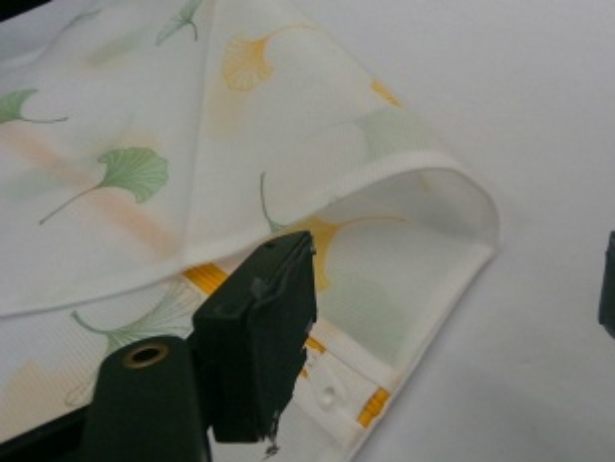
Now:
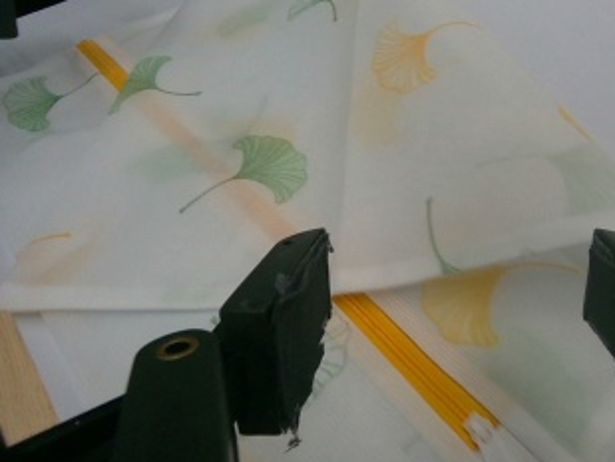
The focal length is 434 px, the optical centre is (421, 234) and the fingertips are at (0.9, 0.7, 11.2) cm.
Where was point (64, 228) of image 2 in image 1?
out of view
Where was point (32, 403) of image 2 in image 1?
out of view
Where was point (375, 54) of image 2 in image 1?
[224, 62]
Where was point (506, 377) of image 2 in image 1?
[335, 312]
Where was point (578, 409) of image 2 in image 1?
[396, 329]
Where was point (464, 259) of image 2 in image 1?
[288, 217]
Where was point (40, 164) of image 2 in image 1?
out of view
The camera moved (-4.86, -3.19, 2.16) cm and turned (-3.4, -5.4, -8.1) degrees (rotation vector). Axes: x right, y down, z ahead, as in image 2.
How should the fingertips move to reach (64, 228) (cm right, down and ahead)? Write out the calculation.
In image 1: out of view, so can't triangulate
Depth ≈ 20.9 cm
Right of the camera ≈ -17.4 cm
Down from the camera ≈ -0.3 cm
From the fingertips = (right, down, depth) - fingertips = (-17.4, -0.3, 20.9) - (0.9, 0.7, 11.2) = (-18.3, -1.0, 9.7) cm
Between the fingers? no
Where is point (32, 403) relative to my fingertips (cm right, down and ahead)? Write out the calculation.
In image 1: out of view, so can't triangulate
Depth ≈ 16.3 cm
Right of the camera = (x - centre x) × depth / focal length = (32 - 421) × 16.3 / 434 = -14.6 cm
Down from the camera = (y - centre y) × depth / focal length = (403 - 234) × 16.3 / 434 = 6.3 cm
From the fingertips = (right, down, depth) - fingertips = (-14.6, 6.3, 16.3) - (0.9, 0.7, 11.2) = (-15.5, 5.6, 5.1) cm
Between the fingers? no
